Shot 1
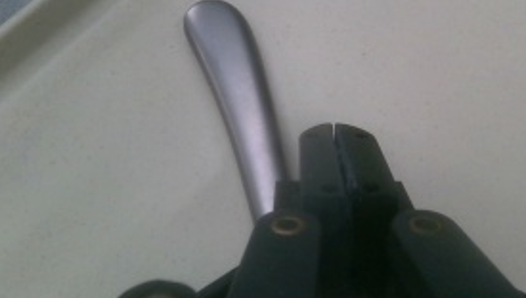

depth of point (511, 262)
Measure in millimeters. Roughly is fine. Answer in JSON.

{"answer_mm": 106}

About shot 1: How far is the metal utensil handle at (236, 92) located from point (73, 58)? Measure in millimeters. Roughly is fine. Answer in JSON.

{"answer_mm": 50}

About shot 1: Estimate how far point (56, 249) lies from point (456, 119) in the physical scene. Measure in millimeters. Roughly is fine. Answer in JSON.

{"answer_mm": 115}

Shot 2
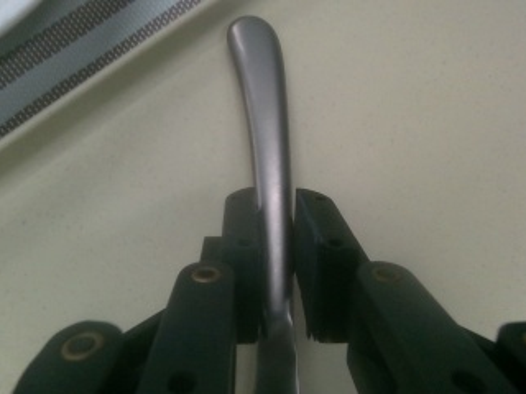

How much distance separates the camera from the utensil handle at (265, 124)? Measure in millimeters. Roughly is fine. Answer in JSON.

{"answer_mm": 109}

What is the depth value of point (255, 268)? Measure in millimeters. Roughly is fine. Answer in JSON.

{"answer_mm": 76}

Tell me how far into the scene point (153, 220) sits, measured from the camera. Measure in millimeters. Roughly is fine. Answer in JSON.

{"answer_mm": 117}

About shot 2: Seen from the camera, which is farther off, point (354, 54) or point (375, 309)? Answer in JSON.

{"answer": "point (354, 54)"}

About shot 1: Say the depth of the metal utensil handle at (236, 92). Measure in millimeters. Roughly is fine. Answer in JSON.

{"answer_mm": 120}

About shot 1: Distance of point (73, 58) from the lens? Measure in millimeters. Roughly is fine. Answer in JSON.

{"answer_mm": 126}

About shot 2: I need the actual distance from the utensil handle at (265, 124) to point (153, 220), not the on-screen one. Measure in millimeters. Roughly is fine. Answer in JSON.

{"answer_mm": 48}

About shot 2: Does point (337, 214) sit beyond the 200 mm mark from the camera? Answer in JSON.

{"answer": false}

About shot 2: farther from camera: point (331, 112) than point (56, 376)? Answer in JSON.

{"answer": true}

